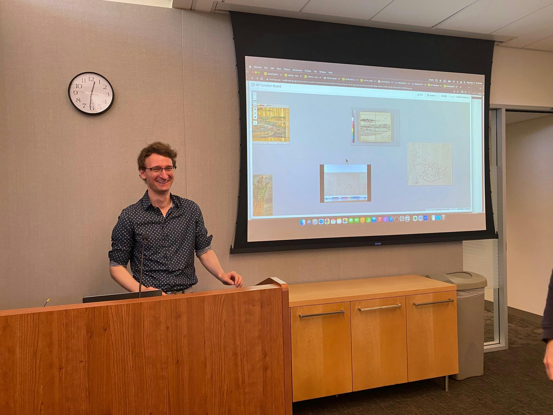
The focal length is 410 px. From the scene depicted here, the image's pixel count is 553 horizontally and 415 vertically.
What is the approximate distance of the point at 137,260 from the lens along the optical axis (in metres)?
2.12

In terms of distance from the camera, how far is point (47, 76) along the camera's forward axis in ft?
8.44

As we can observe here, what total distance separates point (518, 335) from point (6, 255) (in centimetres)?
427

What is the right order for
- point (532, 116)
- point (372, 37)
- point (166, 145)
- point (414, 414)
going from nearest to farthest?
1. point (166, 145)
2. point (414, 414)
3. point (372, 37)
4. point (532, 116)

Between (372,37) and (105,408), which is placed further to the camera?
(372,37)

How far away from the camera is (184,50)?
2.83 metres

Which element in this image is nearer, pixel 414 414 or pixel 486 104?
pixel 414 414

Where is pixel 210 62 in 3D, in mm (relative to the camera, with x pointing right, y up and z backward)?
(-463, 1016, -2895)

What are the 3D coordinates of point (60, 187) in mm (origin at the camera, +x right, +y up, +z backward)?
(-1365, 129, -2602)

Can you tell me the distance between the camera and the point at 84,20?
8.64 feet

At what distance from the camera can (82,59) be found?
2633 mm

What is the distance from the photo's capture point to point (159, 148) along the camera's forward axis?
210 cm

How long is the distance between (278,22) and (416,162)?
1.51 m

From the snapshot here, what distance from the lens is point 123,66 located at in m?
2.71

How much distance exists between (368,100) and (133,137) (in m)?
1.76

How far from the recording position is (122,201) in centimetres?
272

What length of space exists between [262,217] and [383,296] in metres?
0.99

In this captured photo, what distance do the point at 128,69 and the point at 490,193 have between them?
3041mm

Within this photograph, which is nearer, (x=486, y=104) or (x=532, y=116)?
(x=486, y=104)

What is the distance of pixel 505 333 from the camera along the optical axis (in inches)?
143

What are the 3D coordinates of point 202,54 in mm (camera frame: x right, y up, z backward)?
(-513, 1068, -2873)

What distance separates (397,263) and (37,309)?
8.89 feet

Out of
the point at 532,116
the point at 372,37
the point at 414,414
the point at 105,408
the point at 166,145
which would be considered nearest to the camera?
the point at 105,408
